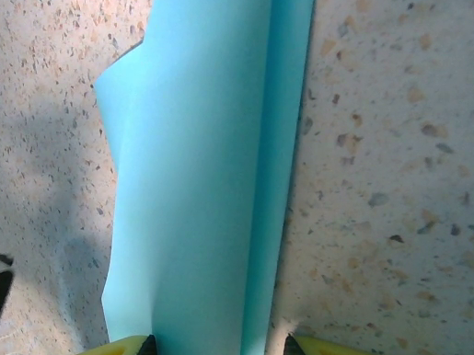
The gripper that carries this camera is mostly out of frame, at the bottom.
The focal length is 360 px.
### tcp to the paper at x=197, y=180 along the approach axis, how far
0.4 in

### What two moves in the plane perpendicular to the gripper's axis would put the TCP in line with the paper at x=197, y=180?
left: 0.2 in, up: 1.7 in

